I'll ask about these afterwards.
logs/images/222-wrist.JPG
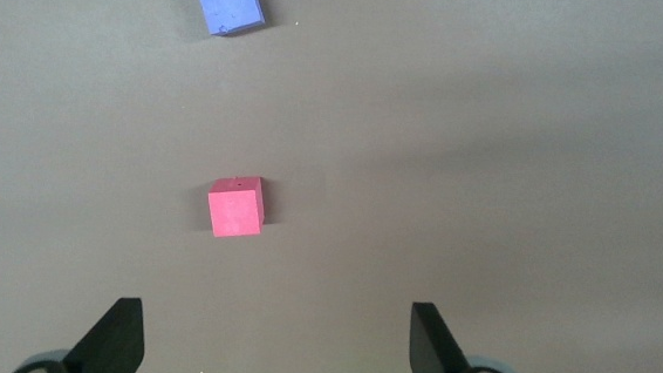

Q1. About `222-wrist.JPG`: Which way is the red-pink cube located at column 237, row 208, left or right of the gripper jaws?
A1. Should be left.

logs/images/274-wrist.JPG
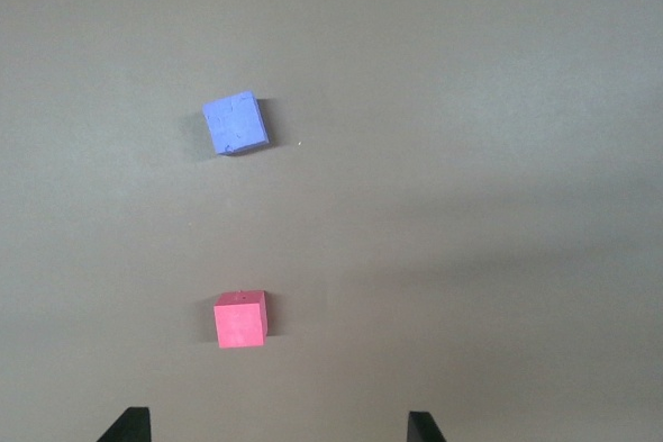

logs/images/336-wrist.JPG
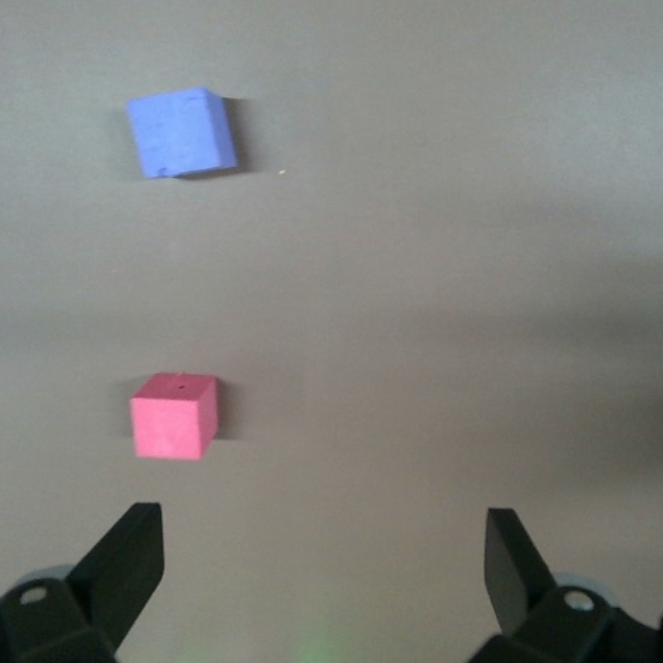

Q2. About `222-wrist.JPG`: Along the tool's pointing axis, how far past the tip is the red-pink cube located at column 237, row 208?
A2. Around 15.8 in to go.

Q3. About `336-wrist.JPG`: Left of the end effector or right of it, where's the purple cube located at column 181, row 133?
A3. Should be left.

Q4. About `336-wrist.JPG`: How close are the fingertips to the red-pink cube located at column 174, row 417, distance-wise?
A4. Around 14.1 in to the red-pink cube located at column 174, row 417.

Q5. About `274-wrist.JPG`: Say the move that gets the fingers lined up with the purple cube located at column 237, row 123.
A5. Jog 2.8 in left and 8.1 in up.

